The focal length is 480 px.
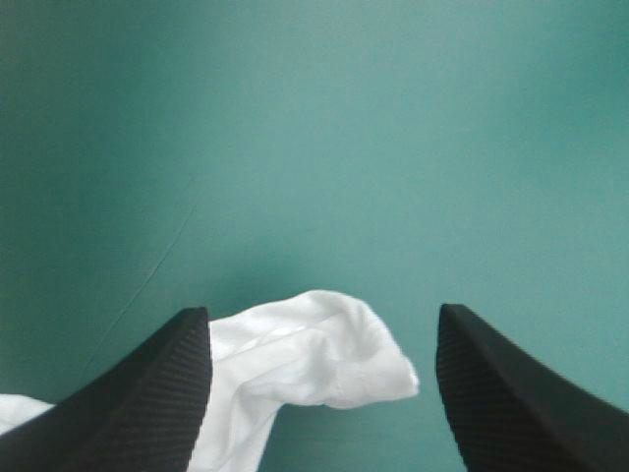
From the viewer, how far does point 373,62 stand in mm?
216

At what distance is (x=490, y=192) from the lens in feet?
0.70

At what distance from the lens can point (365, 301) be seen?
204 millimetres

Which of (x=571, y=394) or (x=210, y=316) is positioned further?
(x=210, y=316)

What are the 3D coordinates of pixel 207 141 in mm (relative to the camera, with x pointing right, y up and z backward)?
(-45, 31, -205)

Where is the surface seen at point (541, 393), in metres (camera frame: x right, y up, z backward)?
(0.037, -0.029, -0.079)

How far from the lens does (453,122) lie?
0.22 meters

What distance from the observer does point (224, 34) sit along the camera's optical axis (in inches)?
8.31

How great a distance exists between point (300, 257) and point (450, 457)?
0.10m

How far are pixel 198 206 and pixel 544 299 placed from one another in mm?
154

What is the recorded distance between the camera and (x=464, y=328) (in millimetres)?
102

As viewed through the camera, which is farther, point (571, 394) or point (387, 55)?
point (387, 55)

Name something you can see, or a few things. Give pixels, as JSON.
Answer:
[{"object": "T-shirt", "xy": [294, 358]}]

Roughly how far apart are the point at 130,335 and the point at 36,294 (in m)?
0.04

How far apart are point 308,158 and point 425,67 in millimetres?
67

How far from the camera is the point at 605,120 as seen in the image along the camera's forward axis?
0.737 feet

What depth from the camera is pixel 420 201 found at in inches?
8.32
